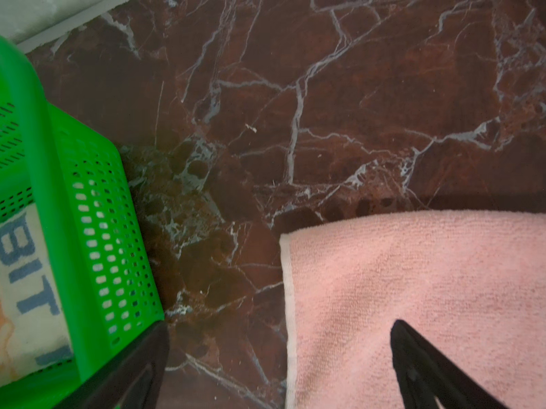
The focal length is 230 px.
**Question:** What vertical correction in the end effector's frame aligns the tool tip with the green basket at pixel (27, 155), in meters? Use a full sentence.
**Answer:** The TCP, moving up or down in the tool frame to center on the green basket at pixel (27, 155), needs to go 0.055 meters up.

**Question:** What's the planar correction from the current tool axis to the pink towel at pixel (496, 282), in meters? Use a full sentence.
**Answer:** Aligning the claw with the pink towel at pixel (496, 282) in the gripper frame takes 0.154 meters to the right and 0.032 meters down.

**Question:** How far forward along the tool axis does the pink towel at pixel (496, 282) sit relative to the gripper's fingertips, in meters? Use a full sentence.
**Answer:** The fingertips would come level with the pink towel at pixel (496, 282) after a forward move of 0.059 meters.

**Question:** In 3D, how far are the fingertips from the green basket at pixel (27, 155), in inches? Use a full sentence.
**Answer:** From the fingertips, the distance to the green basket at pixel (27, 155) comes to 6.0 inches.

